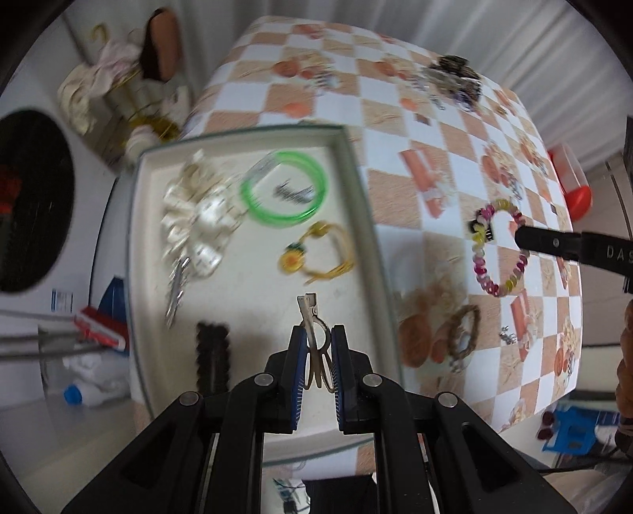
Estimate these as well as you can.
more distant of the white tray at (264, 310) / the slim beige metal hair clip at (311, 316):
white tray
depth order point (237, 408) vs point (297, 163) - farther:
point (297, 163)
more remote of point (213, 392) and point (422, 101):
point (422, 101)
